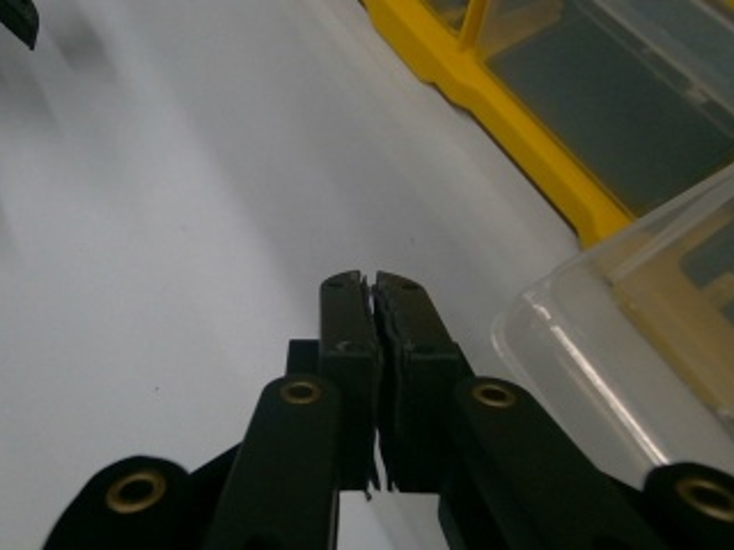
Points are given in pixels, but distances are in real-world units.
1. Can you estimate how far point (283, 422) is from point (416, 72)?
It comes to 9.3 inches.
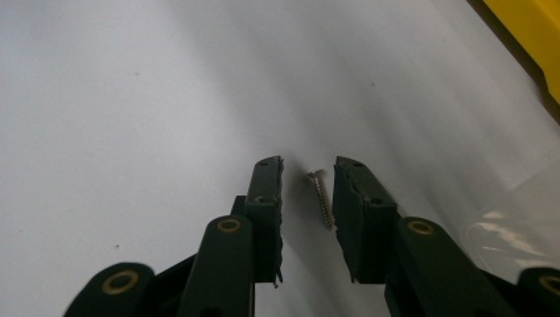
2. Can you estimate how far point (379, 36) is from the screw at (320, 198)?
It comes to 3.2 inches.
